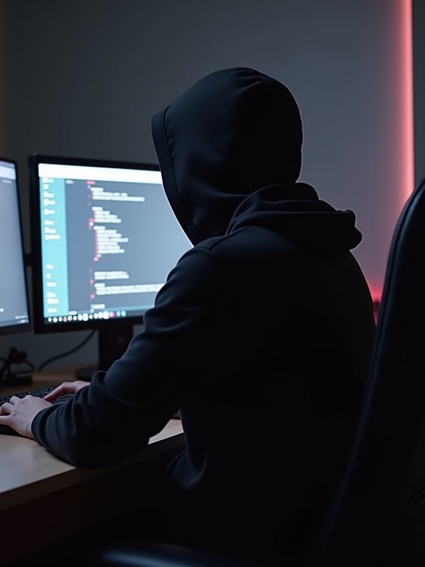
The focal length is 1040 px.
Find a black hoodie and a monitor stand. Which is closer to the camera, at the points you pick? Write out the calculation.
Black hoodie: pixel (239, 329), depth ~ 148.1 cm
Monitor stand: pixel (108, 348), depth ~ 230.3 cm
Comparison: 148.1 < 230.3
Closer: black hoodie
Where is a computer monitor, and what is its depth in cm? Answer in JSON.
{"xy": [98, 246], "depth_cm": 223.9}
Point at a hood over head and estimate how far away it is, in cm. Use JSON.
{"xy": [242, 163], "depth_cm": 162.2}
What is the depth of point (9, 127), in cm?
250.9
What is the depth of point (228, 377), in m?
1.506
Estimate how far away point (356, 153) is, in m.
2.572
